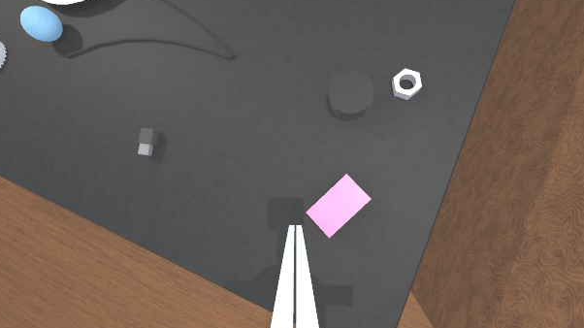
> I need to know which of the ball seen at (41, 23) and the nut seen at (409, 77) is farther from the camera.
The ball, I'd say.
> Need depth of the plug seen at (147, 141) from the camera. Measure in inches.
The camera is 13.7 inches from the plug seen at (147, 141).
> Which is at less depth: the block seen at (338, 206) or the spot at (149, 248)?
Closer: the block seen at (338, 206)
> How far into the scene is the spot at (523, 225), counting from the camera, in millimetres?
Estimated at 342 millimetres.
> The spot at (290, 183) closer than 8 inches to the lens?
no
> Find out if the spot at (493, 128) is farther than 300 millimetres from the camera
yes
